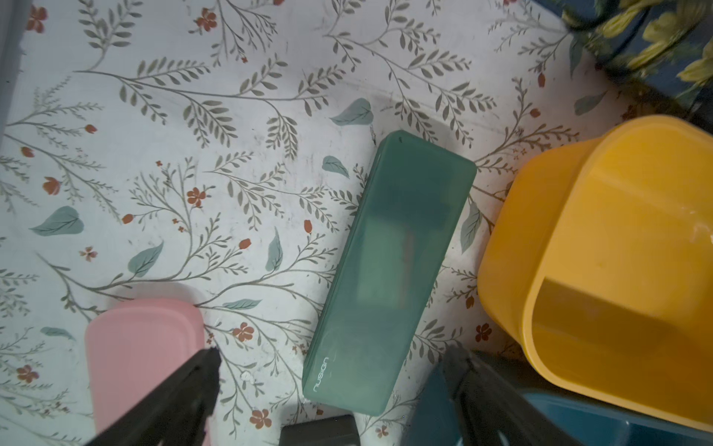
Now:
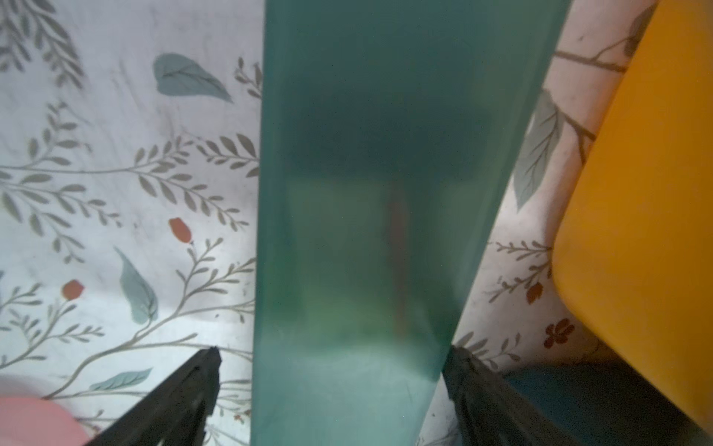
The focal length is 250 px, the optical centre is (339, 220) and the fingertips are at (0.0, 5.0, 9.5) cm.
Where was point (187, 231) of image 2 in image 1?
[310, 227]
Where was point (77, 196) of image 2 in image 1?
[270, 200]
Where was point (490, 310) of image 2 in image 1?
[446, 307]
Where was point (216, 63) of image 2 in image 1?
[347, 163]
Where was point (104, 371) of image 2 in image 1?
[235, 295]
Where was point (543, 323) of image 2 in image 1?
[474, 323]
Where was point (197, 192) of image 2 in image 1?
[322, 210]
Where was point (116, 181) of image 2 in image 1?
[289, 198]
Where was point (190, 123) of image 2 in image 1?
[329, 182]
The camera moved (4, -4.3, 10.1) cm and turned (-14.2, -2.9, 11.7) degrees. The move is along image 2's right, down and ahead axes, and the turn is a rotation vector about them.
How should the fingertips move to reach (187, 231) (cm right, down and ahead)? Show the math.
In image 1: (310, 227)
Lens distortion: small
With the camera's turn undone = (310, 227) rotated by (14.2, 2.9, -11.7) degrees = (318, 169)
Disparity in x = 318 - 187 = 131 px
Pixels from centre = 318 - 339 = -21 px
Depth = (focal length * move right - pixels from centre * move ahead) / disparity = (250 * 4 - (-21) * 10.1) / 131 = (1000 - (-212.1)) / 131 = 1212.1 / 131 = 9.3 cm
Right of the camera = (x - centre x) * depth / focal length = (187 - 339) * 9.3 / 250 = -5.7 cm
Down from the camera = (y - centre y) * depth / focal length = (231 - 220) * 9.3 / 250 = 0.4 cm
Offset = (right, down, depth) - fingertips = (-5.7, 0.4, 9.3) - (0.0, 5.0, 9.5) = (-5.7, -4.6, -0.2) cm
If I closed now, would that point be between the fingertips? no
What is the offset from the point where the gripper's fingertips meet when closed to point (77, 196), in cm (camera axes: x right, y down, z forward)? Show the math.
In image 1: (270, 200)
Lens distortion: small
With the camera's turn undone = (270, 200) rotated by (14.2, 2.9, -11.7) degrees = (272, 150)
Disparity in x = 272 - 77 = 195 px
Pixels from centre = 272 - 339 = -67 px
Depth = (focal length * move right - pixels from centre * move ahead) / disparity = (250 * 4 - (-67) * 10.1) / 195 = (1000 - (-676.7)) / 195 = 1676.7 / 195 = 8.6 cm
Right of the camera = (x - centre x) * depth / focal length = (77 - 339) * 8.6 / 250 = -9.0 cm
Down from the camera = (y - centre y) * depth / focal length = (196 - 220) * 8.6 / 250 = -0.8 cm
Offset = (right, down, depth) - fingertips = (-9.0, -0.8, 8.6) - (0.0, 5.0, 9.5) = (-9.0, -5.8, -0.9) cm
If I closed now, would that point be between the fingertips? no
